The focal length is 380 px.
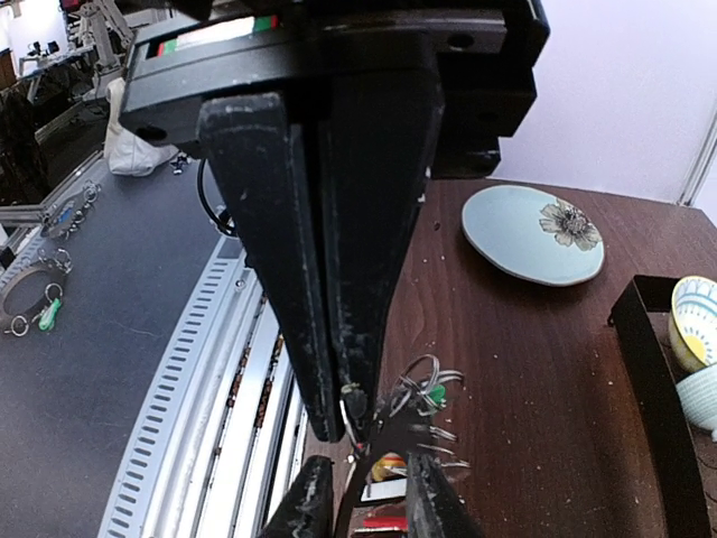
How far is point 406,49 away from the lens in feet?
0.20

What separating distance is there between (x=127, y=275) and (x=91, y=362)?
0.424 ft

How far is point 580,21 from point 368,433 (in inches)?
25.49

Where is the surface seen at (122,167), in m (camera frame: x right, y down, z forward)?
(-0.404, -0.165, 0.537)

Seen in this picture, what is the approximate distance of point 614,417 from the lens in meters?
0.28

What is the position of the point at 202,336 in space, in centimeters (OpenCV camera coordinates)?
(-16.0, 7.0, 35.0)

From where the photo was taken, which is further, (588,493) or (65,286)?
(65,286)

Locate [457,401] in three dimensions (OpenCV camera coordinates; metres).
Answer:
(0.081, 0.117, 0.307)

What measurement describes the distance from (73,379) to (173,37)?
38.5cm

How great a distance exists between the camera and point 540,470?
0.840 ft

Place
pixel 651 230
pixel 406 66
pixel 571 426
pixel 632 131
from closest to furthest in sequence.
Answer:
pixel 406 66 < pixel 571 426 < pixel 651 230 < pixel 632 131

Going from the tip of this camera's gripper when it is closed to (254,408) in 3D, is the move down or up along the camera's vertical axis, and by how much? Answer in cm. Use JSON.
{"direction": "down", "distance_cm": 6.7}

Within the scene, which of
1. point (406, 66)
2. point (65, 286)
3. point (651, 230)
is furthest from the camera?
point (651, 230)

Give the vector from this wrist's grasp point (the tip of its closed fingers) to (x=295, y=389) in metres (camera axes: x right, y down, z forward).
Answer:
(-0.061, 0.054, 0.226)

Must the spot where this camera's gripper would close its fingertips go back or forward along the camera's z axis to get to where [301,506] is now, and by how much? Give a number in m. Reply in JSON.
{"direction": "back", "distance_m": 0.024}

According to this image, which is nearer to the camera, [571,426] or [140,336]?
[571,426]

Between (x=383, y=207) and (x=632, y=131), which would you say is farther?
(x=632, y=131)

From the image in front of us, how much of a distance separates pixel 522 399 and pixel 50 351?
0.50 m

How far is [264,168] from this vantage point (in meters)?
0.07

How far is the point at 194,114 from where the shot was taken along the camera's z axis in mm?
71

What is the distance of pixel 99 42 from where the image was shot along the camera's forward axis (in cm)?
83.8

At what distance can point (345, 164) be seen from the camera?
0.06 m

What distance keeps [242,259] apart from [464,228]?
266mm

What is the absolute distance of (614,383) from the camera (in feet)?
1.01

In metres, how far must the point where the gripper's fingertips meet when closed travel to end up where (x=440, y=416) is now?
0.23

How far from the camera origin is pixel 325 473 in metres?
0.08

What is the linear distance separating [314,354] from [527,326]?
34.2 centimetres
